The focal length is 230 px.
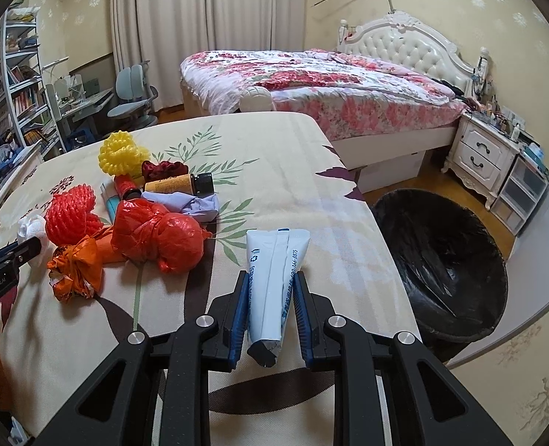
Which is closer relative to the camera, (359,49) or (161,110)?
(359,49)

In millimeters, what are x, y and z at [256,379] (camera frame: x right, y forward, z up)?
(-10, 109, -91)

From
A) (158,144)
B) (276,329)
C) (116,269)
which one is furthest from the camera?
(158,144)

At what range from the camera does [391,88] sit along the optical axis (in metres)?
0.833

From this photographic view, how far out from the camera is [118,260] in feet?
0.522

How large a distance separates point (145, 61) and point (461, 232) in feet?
9.685

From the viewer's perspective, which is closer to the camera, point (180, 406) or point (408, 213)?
point (180, 406)

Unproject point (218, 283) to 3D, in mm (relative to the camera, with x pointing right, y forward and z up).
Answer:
(-40, 154, -43)

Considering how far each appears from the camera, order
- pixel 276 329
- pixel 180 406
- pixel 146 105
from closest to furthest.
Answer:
pixel 180 406, pixel 276 329, pixel 146 105

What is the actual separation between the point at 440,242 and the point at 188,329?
0.461 m

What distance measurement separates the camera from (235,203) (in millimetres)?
214

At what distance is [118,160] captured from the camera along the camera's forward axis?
0.199 m

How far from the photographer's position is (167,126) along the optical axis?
37.5 cm

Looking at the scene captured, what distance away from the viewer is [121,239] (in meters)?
0.138

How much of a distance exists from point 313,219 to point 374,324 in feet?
0.345

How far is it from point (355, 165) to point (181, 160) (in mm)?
885

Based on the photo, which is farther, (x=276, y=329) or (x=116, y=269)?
(x=116, y=269)

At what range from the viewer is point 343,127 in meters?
0.791

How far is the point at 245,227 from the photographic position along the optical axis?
0.192 metres

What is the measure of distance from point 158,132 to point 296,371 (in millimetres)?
420

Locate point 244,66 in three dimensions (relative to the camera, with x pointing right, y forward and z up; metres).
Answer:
(-0.149, 0.951, 0.792)

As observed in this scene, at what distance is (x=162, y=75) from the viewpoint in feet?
6.826

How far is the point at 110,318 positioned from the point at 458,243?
0.517m
